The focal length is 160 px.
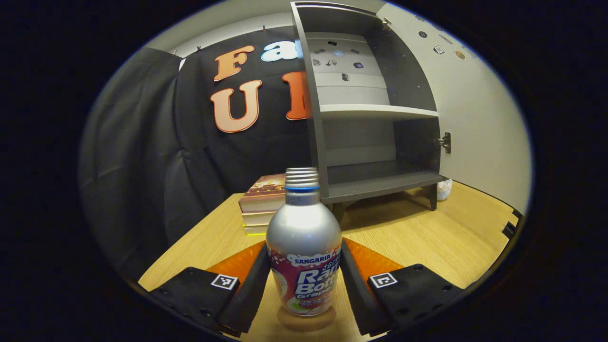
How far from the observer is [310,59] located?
0.734 ft

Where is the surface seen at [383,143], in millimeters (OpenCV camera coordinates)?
(322, -133, 536)

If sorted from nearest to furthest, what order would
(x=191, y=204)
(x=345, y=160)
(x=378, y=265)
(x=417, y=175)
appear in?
(x=378, y=265), (x=417, y=175), (x=345, y=160), (x=191, y=204)

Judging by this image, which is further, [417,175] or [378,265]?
[417,175]

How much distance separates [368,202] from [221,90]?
984 mm

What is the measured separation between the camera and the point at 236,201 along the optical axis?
0.676 metres

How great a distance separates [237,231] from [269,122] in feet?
1.874

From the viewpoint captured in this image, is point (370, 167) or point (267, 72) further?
point (267, 72)

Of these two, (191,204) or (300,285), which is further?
(191,204)

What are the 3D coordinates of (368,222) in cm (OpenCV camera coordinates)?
(18.5, 15.8, 38.2)

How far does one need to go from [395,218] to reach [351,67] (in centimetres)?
68.1

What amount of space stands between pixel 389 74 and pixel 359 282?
2.399 feet

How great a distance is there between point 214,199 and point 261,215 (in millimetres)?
626

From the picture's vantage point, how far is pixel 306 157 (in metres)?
0.734

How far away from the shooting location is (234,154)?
75.5 cm

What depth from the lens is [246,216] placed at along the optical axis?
15.14 inches

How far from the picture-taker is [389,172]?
401 mm

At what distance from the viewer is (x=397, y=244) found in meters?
0.264

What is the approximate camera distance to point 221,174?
0.790m

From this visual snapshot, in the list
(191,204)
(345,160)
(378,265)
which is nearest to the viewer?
(378,265)

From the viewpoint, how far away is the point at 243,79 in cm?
65.3

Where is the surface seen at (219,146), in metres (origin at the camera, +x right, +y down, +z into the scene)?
(-0.467, -0.171, 0.749)

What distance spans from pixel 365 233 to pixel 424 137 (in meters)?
0.370
